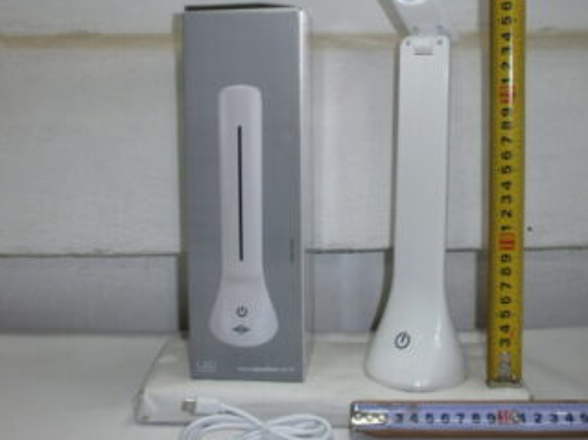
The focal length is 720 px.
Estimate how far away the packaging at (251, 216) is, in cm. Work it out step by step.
Opposite edges: (242, 3), (249, 380)
Physical span ≈ 27.6 cm
Span in pixels = √((249 - 242)² + (380 - 3)²) = 377 px
Distance from the camera = focal length × physical span / span in pixels = 720 × 27.6 / 377 = 52.7 cm
